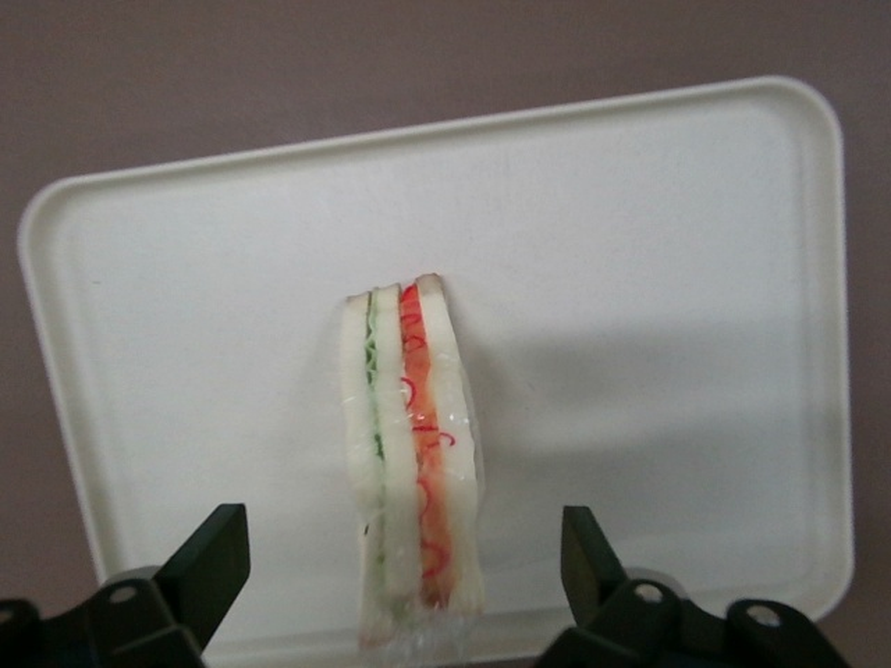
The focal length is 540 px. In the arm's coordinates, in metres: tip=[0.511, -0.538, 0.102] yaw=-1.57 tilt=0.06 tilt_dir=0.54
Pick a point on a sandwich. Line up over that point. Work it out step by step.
Sandwich: pixel (414, 466)
Where the gripper would land: (418, 472)
Error right in the picture: about -0.002 m
Error up in the picture: about 0.001 m
Picture right, in the arm's axes = (cos(yaw), sin(yaw)) = (cos(-1.57), sin(-1.57)) = (0.001, -1.000)
Picture up, in the arm's axes = (-sin(yaw), cos(yaw)) = (1.000, 0.001)
Move = error right * picture right + error up * picture up = -0.002 * (0.001, -1.000) + 0.001 * (1.000, 0.001) = (0.001, 0.002) m
Goal = tip + move = (0.511, -0.538) + (0.001, 0.002) = (0.512, -0.536) m
Distance to move = sqrt(0.001^2 + 0.002^2) = 0.002 m
Lined up to begin with (within 0.02 m)? 0.002 < 0.02, so yes
